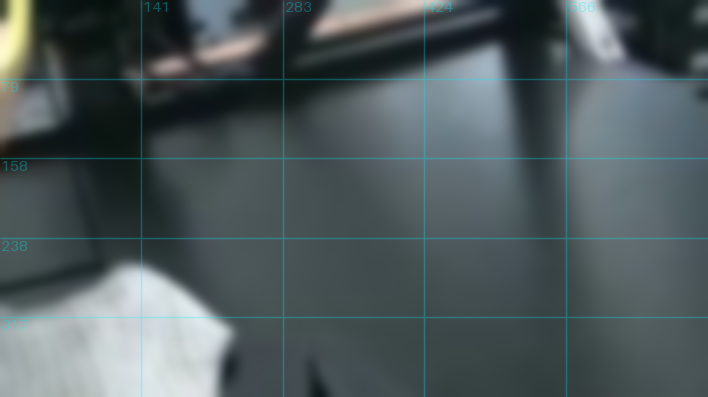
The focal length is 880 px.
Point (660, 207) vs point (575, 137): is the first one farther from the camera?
nope

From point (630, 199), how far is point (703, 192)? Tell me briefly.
Roughly 3.5 centimeters.

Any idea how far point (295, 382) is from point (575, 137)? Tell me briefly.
Estimated: 49.2 centimeters.

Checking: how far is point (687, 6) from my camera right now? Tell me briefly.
Maybe 81.2 centimeters.

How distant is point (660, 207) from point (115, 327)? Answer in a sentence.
It comes to 27.5 centimeters.

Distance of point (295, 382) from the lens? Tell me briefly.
Around 8.9 centimeters.

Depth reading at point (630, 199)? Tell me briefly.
Depth: 47.8 centimeters.

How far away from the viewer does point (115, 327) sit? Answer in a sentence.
Its depth is about 37.2 centimeters.

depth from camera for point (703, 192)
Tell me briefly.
Somewhere near 47.4 centimeters.

